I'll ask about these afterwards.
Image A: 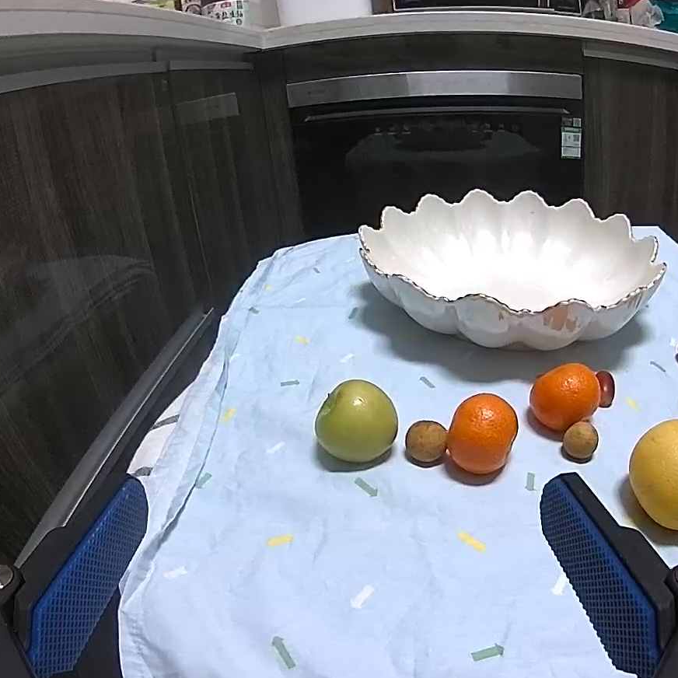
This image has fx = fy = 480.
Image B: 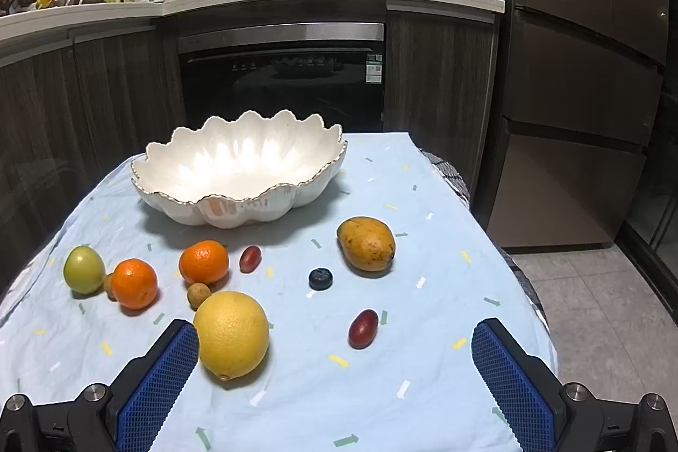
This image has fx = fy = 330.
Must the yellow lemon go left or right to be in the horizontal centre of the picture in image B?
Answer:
Right.
